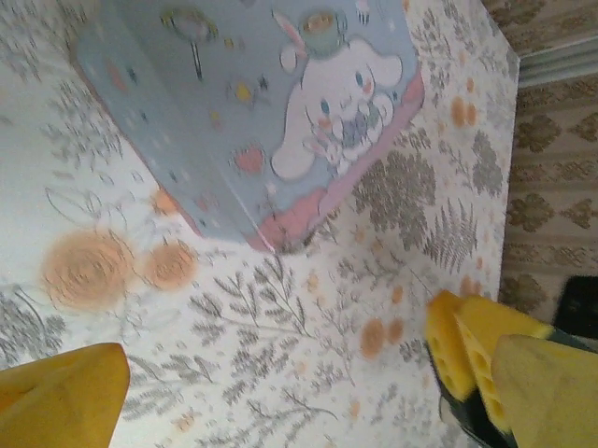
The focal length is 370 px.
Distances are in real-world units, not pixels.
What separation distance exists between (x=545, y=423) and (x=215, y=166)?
130mm

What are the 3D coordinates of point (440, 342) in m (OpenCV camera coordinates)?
(0.081, 0.069, 0.213)

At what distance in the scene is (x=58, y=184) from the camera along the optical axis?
6.74 inches

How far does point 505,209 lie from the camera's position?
0.60 meters

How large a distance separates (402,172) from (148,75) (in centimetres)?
29.2

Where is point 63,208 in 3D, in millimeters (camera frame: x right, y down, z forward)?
(-115, -8, 173)

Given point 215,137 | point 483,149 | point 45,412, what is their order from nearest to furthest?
point 45,412 → point 215,137 → point 483,149

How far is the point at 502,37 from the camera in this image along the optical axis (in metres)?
0.56

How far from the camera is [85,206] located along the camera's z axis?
0.589 ft

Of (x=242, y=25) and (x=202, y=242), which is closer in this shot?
(x=242, y=25)

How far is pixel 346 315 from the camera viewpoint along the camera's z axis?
32.5 cm

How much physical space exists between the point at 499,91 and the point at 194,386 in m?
0.59

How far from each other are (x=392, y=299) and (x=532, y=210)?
16.08 inches

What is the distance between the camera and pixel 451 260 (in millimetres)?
467

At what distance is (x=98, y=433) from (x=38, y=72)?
16.0 centimetres

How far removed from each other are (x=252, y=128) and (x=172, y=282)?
10.9 cm

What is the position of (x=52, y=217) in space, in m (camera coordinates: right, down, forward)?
(-0.118, -0.003, 0.170)

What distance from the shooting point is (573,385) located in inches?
2.87

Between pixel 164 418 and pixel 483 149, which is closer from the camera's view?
pixel 164 418

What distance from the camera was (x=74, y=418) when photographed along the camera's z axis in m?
0.07

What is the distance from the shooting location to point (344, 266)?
1.048 ft

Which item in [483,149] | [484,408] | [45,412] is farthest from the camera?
[483,149]

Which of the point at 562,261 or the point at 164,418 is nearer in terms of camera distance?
the point at 164,418
